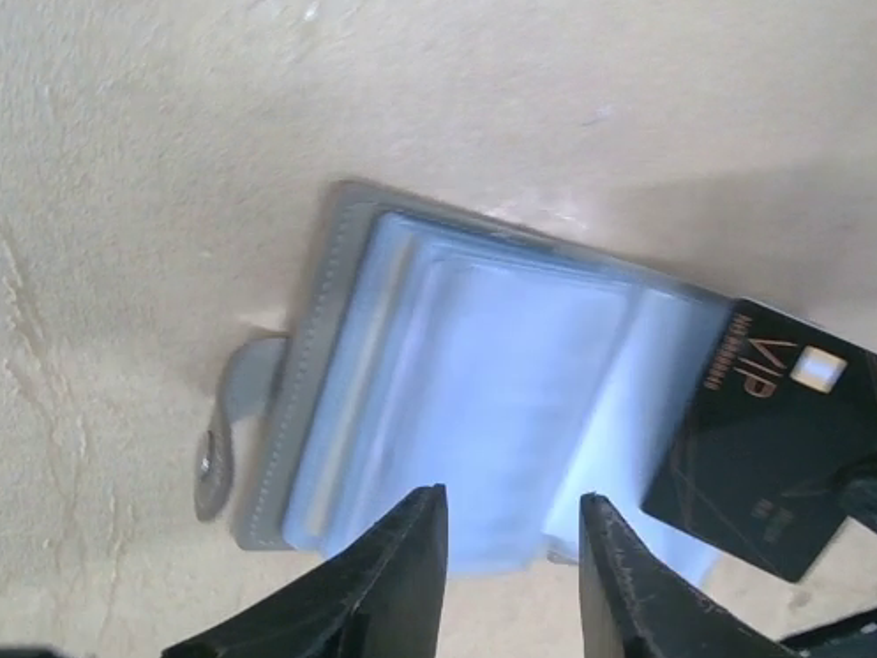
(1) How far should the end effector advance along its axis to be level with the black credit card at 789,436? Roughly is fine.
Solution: 5 cm
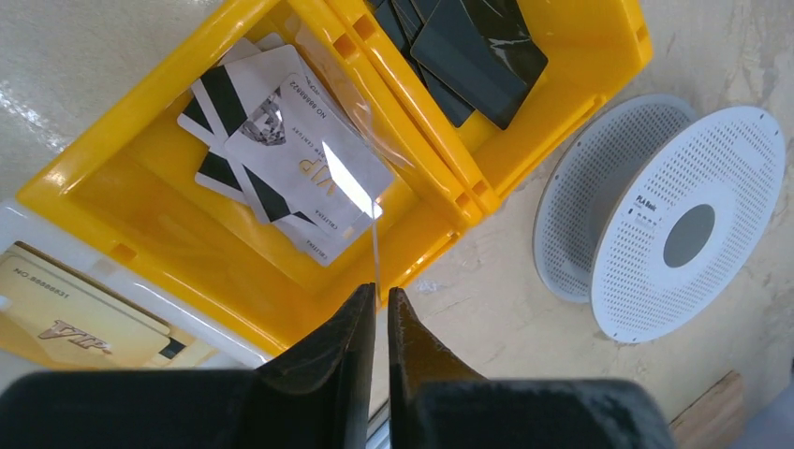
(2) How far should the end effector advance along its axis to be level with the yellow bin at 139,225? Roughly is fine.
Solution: 3 cm
